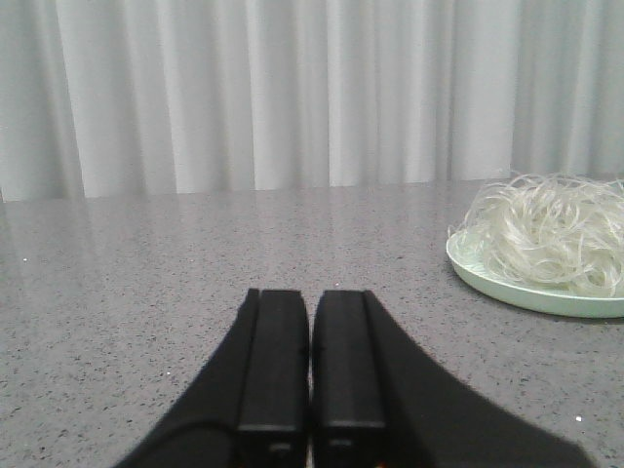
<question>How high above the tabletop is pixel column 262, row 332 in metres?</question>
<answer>0.128</answer>
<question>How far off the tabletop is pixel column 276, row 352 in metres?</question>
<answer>0.128</answer>
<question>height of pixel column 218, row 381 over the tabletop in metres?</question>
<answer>0.129</answer>
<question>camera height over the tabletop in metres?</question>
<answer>0.177</answer>
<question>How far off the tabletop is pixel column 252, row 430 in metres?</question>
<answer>0.127</answer>
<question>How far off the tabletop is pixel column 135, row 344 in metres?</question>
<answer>0.000</answer>
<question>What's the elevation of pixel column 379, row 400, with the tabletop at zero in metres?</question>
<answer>0.124</answer>
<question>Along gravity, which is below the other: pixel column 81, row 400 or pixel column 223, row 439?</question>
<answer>pixel column 81, row 400</answer>
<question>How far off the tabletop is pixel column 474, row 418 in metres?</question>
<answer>0.130</answer>
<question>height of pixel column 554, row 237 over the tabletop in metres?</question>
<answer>0.049</answer>
